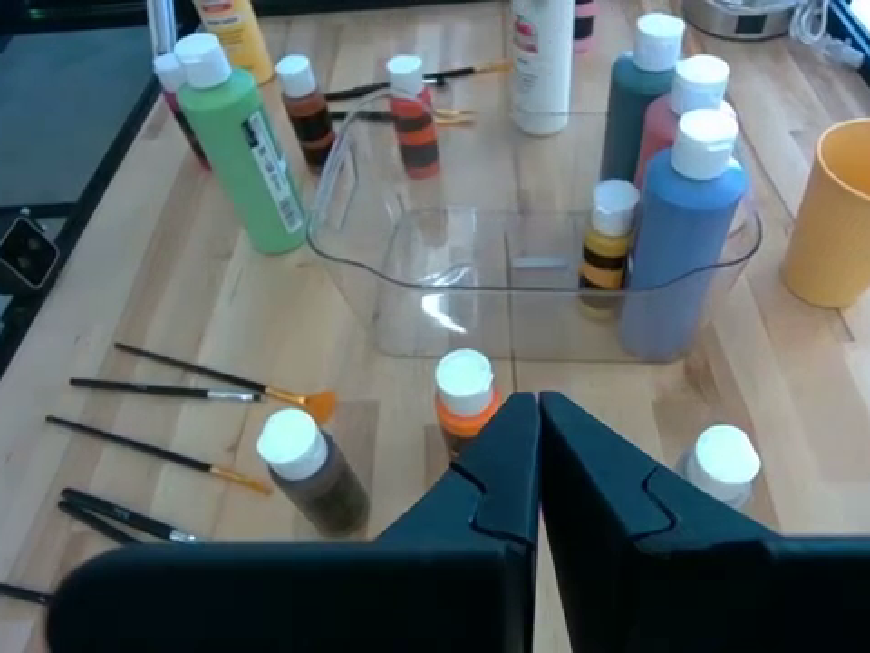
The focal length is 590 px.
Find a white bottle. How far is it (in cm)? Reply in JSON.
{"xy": [541, 29], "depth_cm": 46.4}
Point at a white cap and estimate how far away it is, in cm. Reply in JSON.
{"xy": [290, 443], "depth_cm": 26.2}
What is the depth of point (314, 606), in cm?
3.4
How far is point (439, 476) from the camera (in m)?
0.354
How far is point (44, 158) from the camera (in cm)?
199.4
